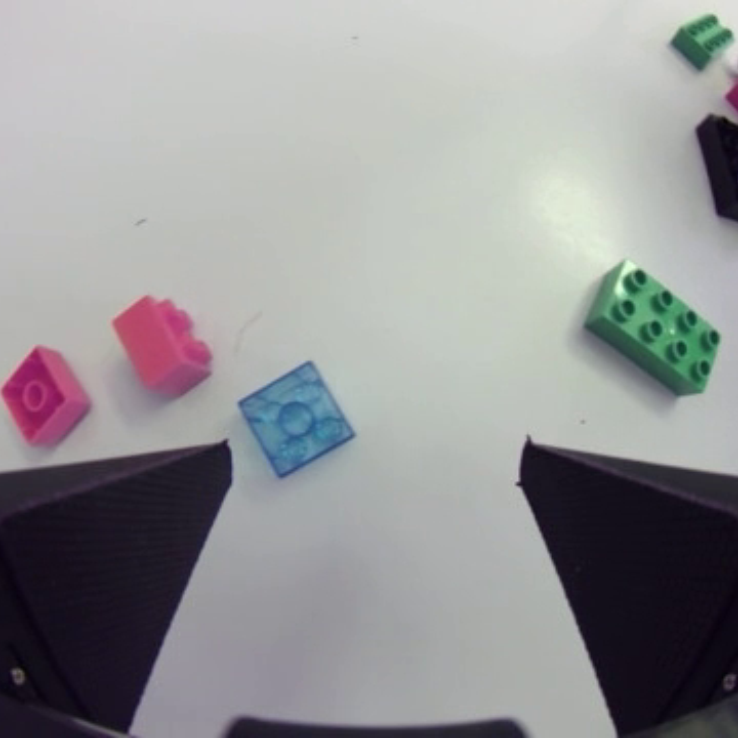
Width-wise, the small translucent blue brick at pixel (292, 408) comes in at 3.0 cm.
